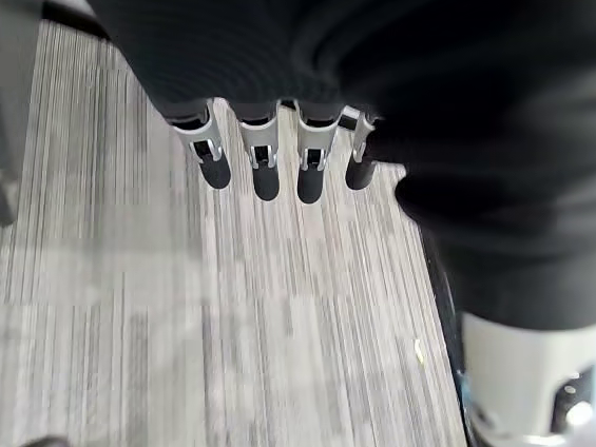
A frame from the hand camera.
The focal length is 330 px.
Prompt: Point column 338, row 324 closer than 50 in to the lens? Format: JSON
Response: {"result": true}

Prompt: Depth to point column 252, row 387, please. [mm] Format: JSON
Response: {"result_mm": 720}

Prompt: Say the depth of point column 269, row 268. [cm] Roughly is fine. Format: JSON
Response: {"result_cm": 84}

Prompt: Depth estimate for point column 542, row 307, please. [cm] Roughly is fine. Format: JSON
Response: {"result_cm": 7}

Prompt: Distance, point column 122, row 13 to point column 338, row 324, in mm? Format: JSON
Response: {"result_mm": 917}

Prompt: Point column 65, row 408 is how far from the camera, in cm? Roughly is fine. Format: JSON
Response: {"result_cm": 53}

